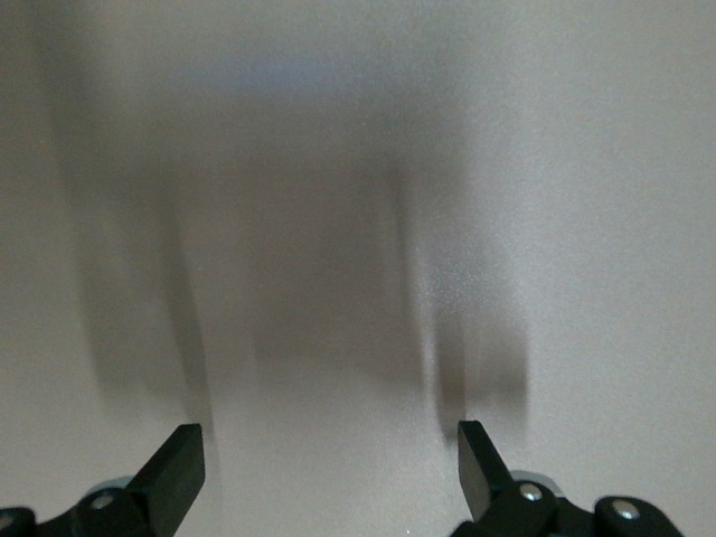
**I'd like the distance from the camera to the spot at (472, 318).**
About 0.149 m from the camera.

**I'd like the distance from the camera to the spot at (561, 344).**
About 0.150 m from the camera.

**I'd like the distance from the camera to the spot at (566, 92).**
About 0.136 m from the camera.

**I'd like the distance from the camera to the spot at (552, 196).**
About 0.142 m from the camera.

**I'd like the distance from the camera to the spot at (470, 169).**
About 0.141 m from the camera.

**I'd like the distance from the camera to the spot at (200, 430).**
About 0.146 m from the camera.

